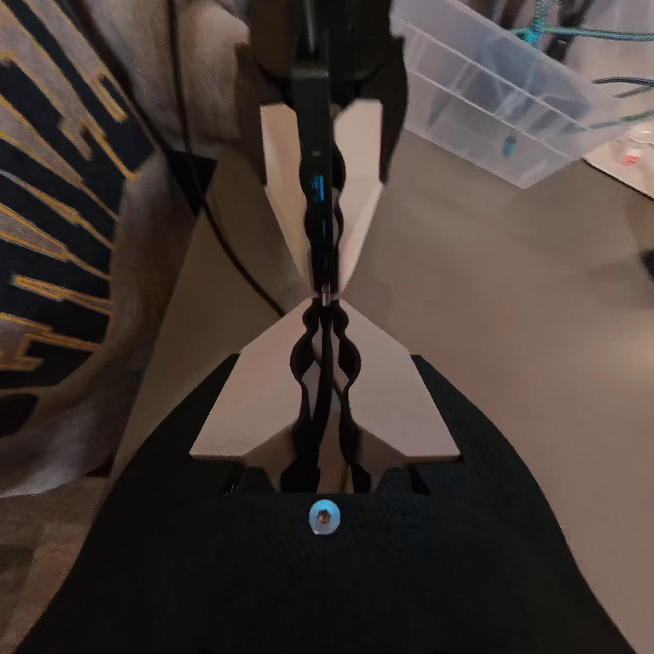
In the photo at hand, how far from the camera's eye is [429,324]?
0.255 meters

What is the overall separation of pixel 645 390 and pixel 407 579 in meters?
0.437

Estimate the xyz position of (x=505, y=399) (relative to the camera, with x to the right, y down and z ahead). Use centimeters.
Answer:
(17.1, 6.9, 26.2)

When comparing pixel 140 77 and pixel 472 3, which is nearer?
pixel 140 77

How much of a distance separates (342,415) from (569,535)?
33.0 cm

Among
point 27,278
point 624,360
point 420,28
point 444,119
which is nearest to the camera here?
point 27,278

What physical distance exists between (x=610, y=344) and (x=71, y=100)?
19.95 inches

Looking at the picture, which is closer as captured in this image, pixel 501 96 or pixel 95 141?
pixel 95 141

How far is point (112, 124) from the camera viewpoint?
0.577 ft

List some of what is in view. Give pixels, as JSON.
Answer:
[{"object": "cable", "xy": [324, 371]}]

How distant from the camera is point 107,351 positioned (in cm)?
20.4

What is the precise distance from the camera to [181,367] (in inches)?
7.83

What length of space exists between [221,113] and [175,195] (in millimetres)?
95

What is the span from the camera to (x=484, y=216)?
29.3 cm

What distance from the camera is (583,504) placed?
0.868 ft

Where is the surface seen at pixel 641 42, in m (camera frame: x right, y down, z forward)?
(0.274, -0.248, 0.239)

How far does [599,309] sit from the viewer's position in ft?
1.023

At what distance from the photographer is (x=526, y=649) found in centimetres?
3.7
